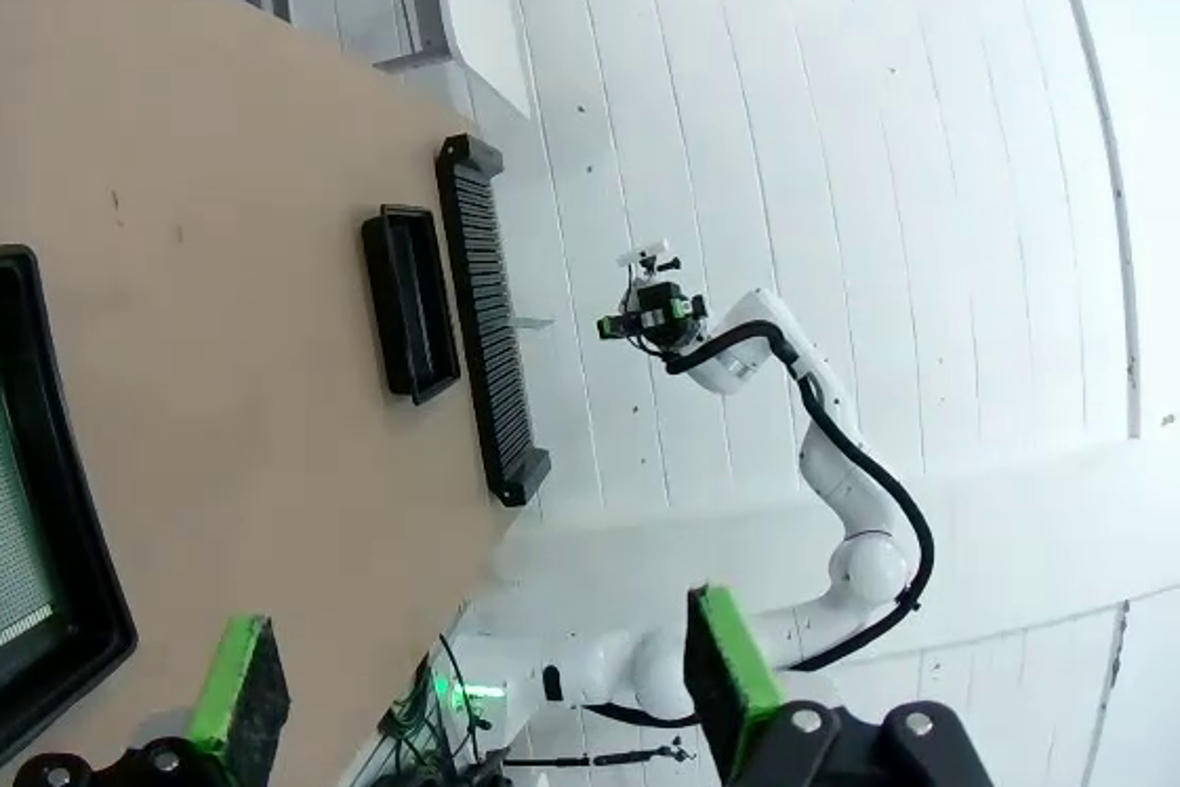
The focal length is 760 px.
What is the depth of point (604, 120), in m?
2.004
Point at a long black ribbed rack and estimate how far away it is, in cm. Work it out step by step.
Pixel: (468, 163)
Edges: (463, 135), (522, 504)
Apparent span = √((522 - 463)² + (504 - 135)²) = 374 px
True span ≈ 47.4 cm
Depth = focal length · true span / apparent span = 760 · 47.4 / 374 = 96.3 cm
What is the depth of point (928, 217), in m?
1.819
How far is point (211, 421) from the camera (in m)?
0.438
